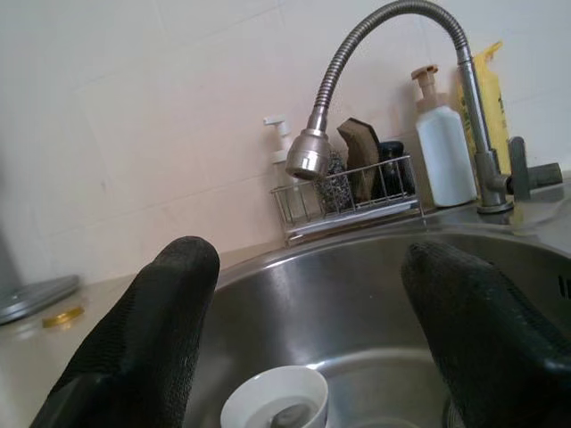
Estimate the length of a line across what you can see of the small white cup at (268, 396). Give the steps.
Actual size ≈ 11.6 cm
Edge pixels: (229, 396), (328, 396)
Size in pixels = 328 - 229 = 99 px
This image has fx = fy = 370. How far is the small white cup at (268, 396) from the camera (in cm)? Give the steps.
Depth = focal length · actual size / size in pixels = 370 · 11.6 / 99 = 43.4 cm
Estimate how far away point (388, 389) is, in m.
0.433
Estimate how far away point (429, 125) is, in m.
0.472
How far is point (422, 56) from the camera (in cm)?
50.8
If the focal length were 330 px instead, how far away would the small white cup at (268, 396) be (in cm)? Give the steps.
Depth = focal length · actual size / size in pixels = 330 · 11.6 / 99 = 38.7 cm
